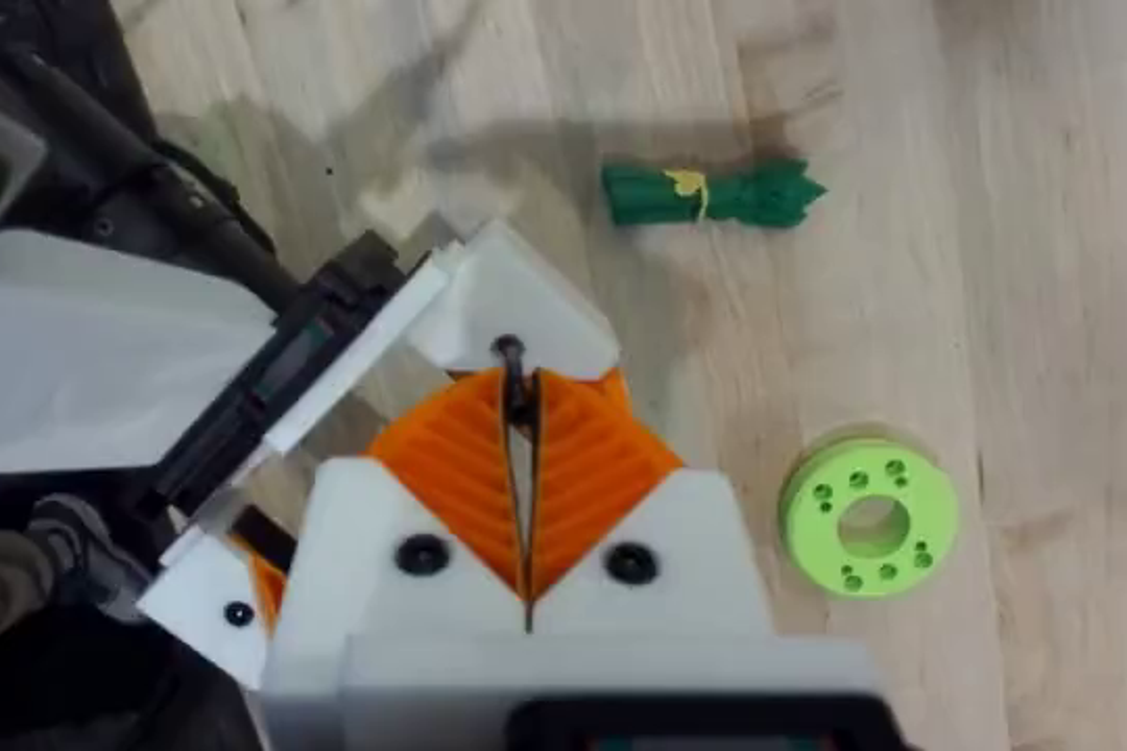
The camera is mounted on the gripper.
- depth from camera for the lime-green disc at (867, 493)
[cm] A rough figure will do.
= 40
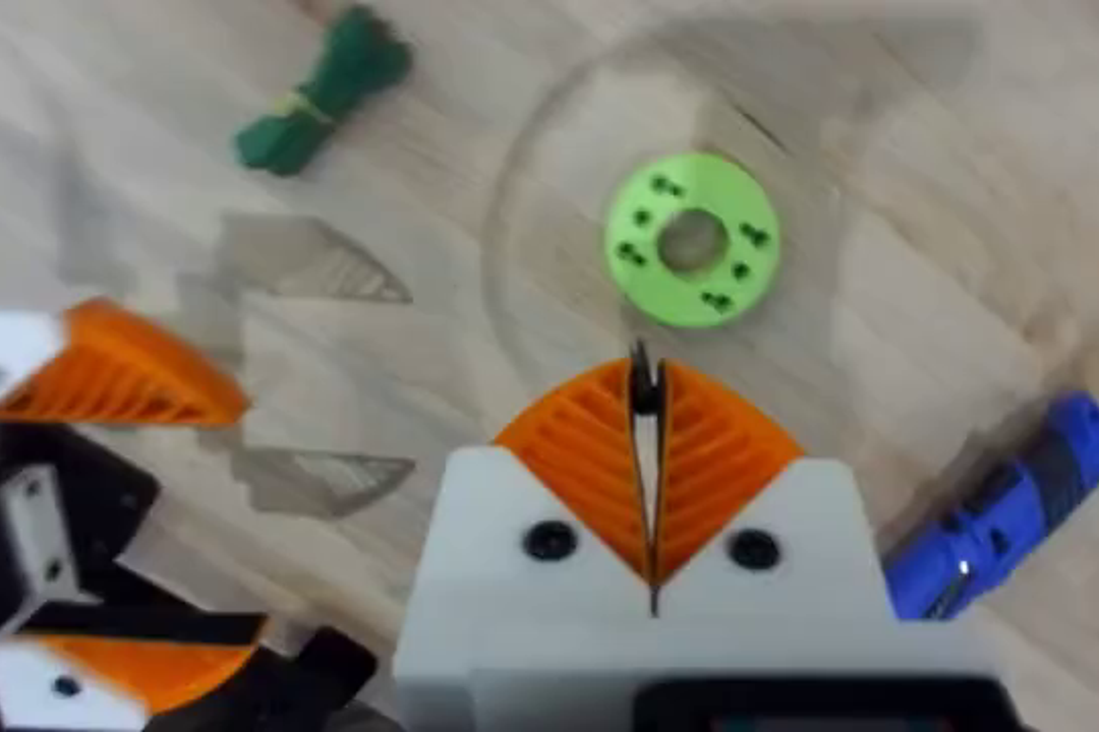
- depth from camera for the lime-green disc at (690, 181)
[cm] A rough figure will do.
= 37
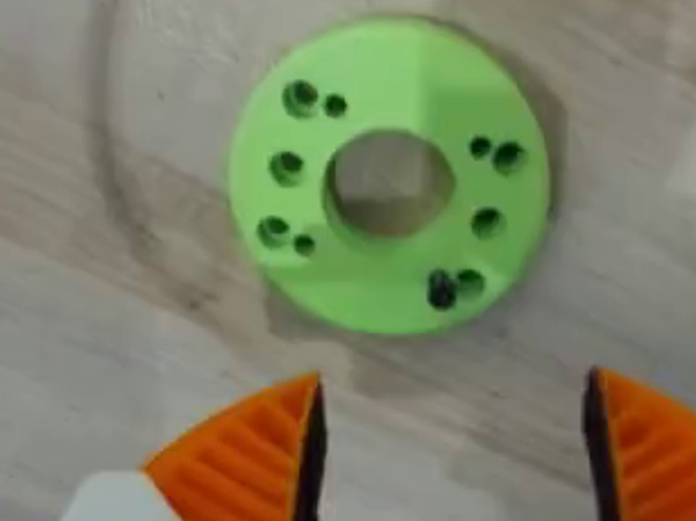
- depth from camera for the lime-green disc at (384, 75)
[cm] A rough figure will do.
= 21
